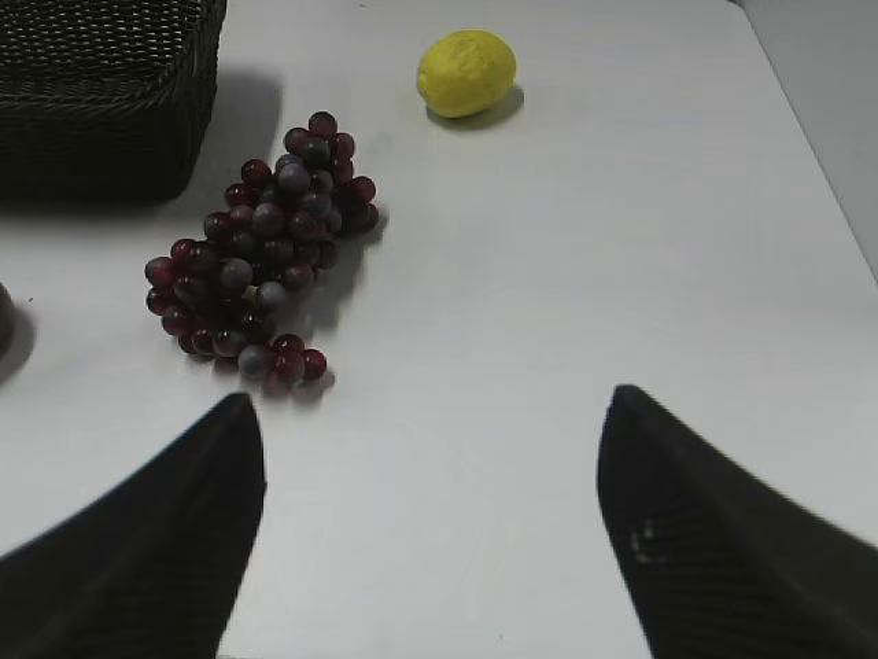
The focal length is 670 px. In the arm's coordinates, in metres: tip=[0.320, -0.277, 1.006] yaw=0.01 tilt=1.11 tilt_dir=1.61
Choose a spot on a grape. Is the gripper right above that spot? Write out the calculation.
Grape: pixel (262, 253)
Going straight down, the gripper lands: below the picture
Offset right in the picture ≈ -0.106 m
Offset up in the picture ≈ 0.212 m
Picture right, in the arm's axes = (cos(yaw), sin(yaw)) = (cos(0.01), sin(0.01)) = (1.000, 0.010)
Picture up, in the arm's axes = (-sin(yaw), cos(yaw)) = (-0.010, 1.000)
Move = offset right × picture right + offset up × picture up = -0.106 × (1.000, 0.010) + 0.212 × (-0.010, 1.000) = (-0.108, 0.211) m
New position = tip + move = (0.320, -0.277) + (-0.108, 0.211) = (0.212, -0.066) m
Distance to move = √((-0.108)² + 0.211²) = 0.237 m
Lined up (within 0.02 m)? 0.237 ≥ 0.02, so no
